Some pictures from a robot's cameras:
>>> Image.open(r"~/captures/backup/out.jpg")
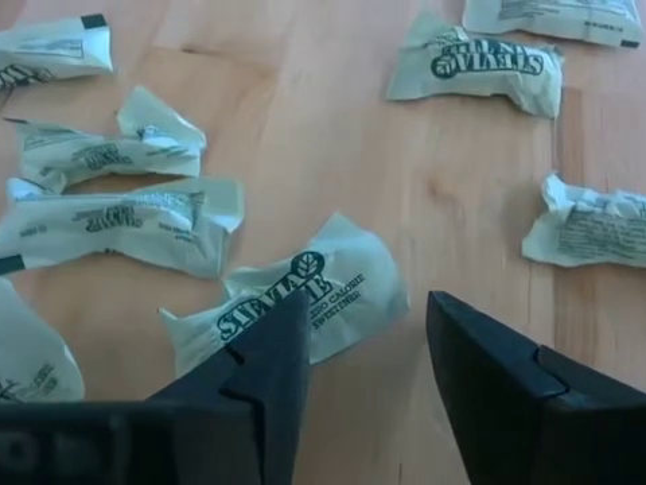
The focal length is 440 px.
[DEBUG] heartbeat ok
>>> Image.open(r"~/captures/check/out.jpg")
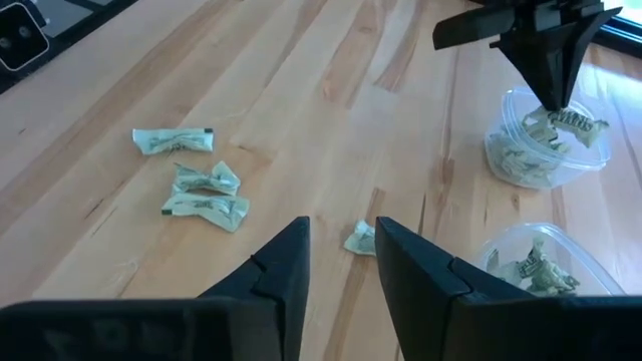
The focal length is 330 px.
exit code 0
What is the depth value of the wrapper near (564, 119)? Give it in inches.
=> 10.9 inches
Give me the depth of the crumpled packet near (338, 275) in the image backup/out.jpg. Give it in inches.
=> 4.3 inches
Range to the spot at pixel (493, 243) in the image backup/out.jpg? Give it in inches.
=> 4.7 inches
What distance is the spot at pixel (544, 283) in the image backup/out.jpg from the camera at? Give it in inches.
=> 4.5 inches
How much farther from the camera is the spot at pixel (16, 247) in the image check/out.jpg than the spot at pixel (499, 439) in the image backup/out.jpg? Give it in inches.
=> 5.2 inches
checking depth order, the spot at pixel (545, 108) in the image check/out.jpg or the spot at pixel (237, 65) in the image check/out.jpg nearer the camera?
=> the spot at pixel (545, 108) in the image check/out.jpg
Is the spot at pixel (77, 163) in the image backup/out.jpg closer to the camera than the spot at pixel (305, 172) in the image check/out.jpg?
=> yes
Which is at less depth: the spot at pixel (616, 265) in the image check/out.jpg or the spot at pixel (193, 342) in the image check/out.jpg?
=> the spot at pixel (193, 342) in the image check/out.jpg
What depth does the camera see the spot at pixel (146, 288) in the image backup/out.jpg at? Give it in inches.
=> 4.4 inches
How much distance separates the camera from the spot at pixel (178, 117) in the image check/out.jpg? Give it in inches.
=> 11.2 inches
